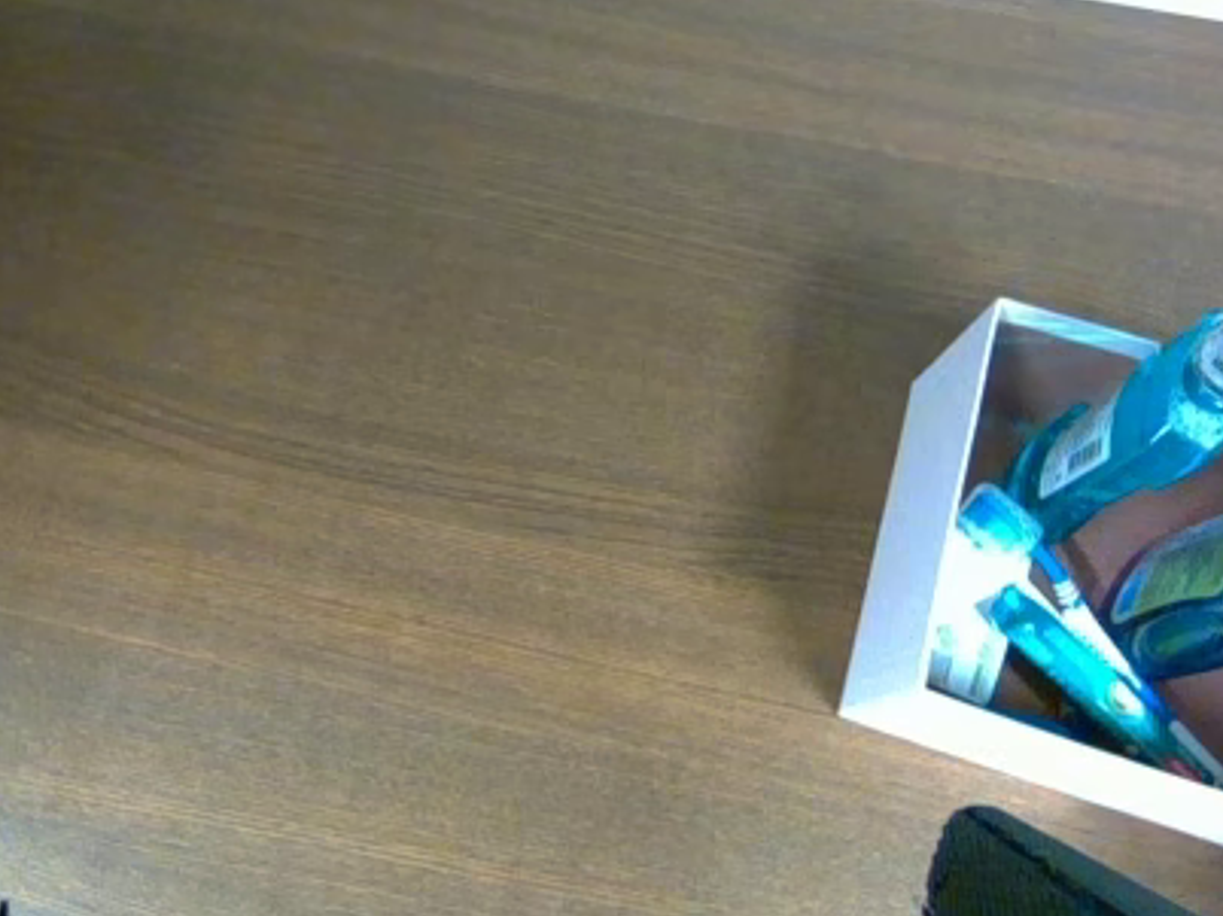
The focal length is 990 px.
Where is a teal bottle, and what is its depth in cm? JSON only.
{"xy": [1130, 442], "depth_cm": 40.8}
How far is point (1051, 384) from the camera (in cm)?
48.9
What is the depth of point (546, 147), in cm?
58.5
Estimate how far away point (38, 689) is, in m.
0.486
